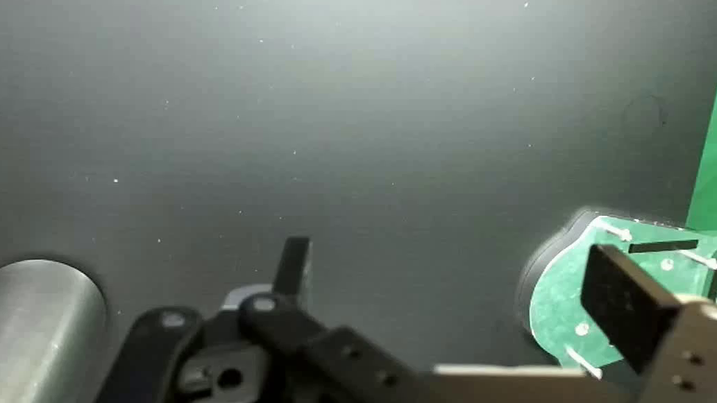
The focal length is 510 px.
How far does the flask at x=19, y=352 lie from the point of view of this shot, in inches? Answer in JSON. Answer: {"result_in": 11.7}
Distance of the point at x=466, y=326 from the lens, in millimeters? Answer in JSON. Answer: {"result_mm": 555}
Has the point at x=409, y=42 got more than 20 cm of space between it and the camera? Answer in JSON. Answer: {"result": true}
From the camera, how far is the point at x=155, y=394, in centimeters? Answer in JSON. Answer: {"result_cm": 8.6}
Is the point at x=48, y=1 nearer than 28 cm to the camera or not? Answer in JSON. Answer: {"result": false}
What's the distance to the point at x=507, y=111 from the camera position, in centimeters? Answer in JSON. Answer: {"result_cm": 49.9}
